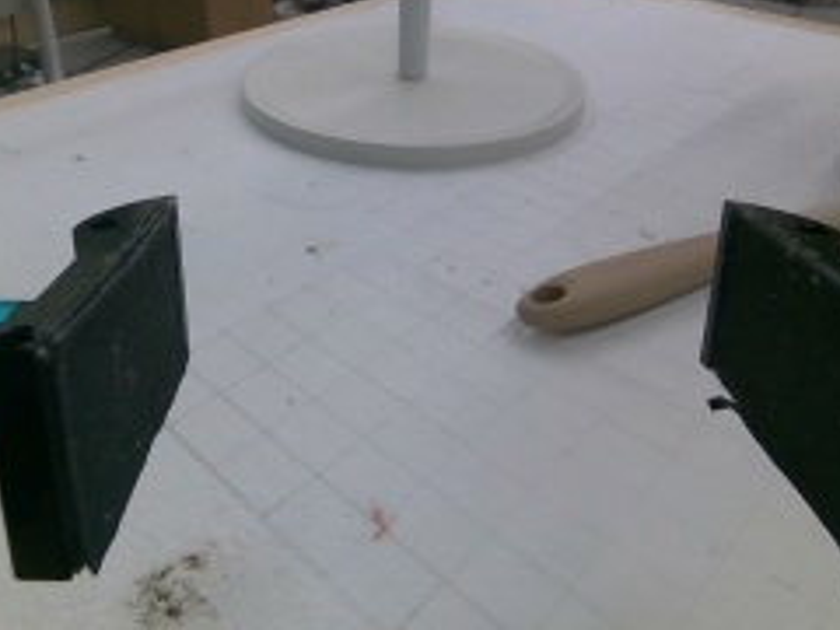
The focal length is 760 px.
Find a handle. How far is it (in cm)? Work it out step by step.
Location: (631, 281)
Opposite edges: (612, 256), (628, 314)
Size in the image = sqrt((628 - 612)^2 + (314 - 256)^2) = 60 px
Real size: about 2.2 cm
Depth = focal length * real size / size in the image = 760 * 2.2 / 60 = 27.9 cm
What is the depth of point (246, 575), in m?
0.191
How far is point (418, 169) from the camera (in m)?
0.384
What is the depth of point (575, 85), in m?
0.456
